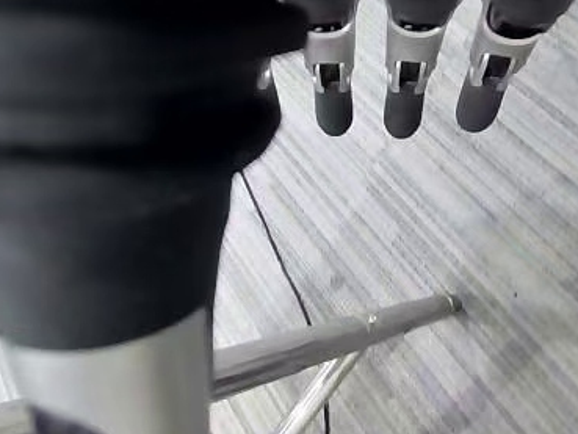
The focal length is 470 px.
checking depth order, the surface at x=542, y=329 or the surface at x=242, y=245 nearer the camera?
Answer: I'd say the surface at x=542, y=329.
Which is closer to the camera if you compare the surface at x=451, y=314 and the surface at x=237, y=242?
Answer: the surface at x=451, y=314
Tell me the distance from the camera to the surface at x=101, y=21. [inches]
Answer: I'd say 1.9 inches.
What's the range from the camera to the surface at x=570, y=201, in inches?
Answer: The depth is 21.4 inches.
